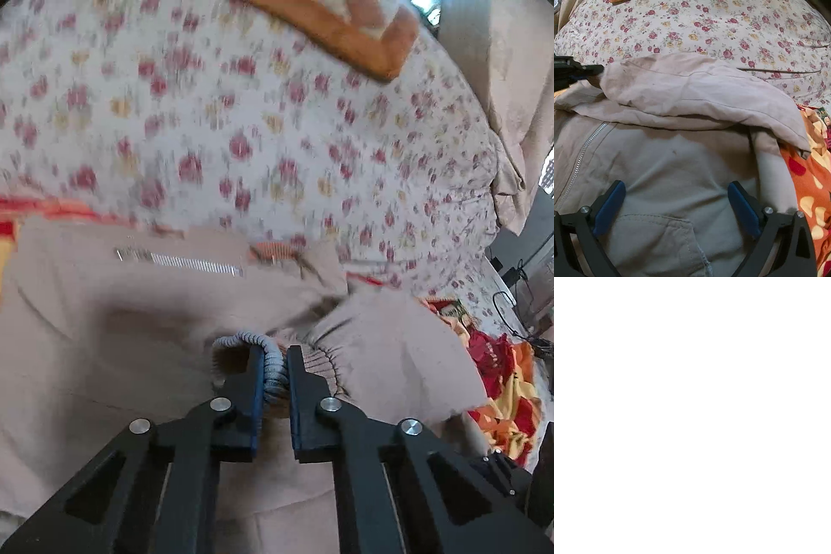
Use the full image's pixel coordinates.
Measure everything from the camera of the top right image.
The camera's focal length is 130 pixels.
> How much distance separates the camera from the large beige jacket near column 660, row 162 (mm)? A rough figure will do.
~112 millimeters
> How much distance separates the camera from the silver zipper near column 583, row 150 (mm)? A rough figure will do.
~110 millimeters
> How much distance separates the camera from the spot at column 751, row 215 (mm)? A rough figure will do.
~65 millimeters
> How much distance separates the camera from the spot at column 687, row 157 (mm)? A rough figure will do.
~119 millimeters
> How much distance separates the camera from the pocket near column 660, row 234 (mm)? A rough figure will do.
~72 millimeters
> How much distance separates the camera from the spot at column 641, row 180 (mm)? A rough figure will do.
~99 millimeters
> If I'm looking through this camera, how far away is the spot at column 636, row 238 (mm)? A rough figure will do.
~65 millimeters
